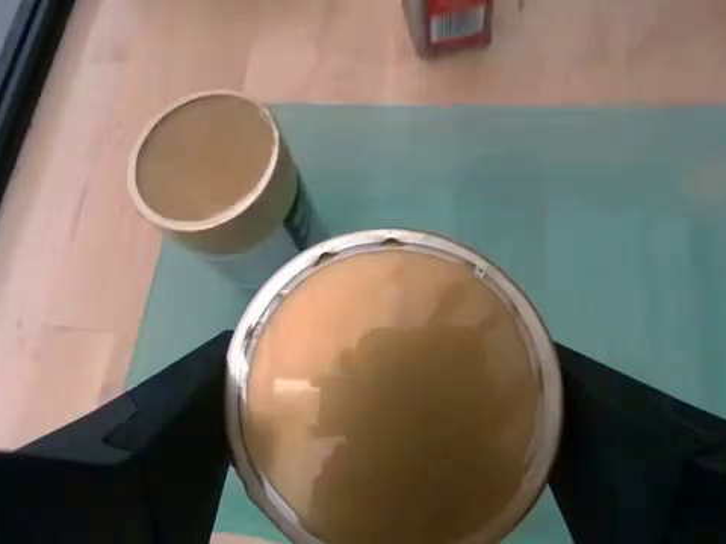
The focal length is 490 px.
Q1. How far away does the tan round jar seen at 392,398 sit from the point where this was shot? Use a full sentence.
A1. The tan round jar seen at 392,398 is at a depth of 8 centimetres.

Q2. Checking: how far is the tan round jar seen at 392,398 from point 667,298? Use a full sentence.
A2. Point 667,298 lies at a distance from the tan round jar seen at 392,398 of about 22 centimetres.

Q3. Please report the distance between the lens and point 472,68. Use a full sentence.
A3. From where the picture was taken, point 472,68 is about 30 centimetres away.

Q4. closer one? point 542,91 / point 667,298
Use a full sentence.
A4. Of the two, point 542,91 and point 667,298, the one nearest the camera is point 667,298.

